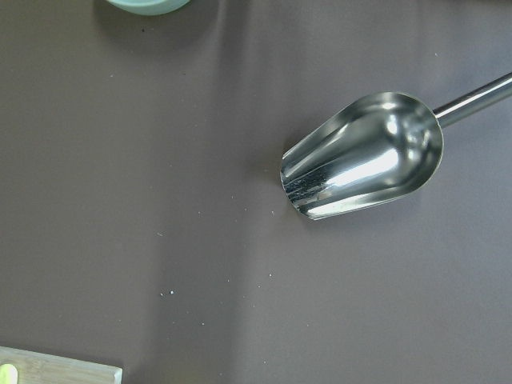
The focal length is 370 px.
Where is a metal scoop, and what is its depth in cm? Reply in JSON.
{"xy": [364, 156], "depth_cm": 34.0}
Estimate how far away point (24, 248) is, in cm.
39.1
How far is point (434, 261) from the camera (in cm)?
35.8
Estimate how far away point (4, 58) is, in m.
0.401
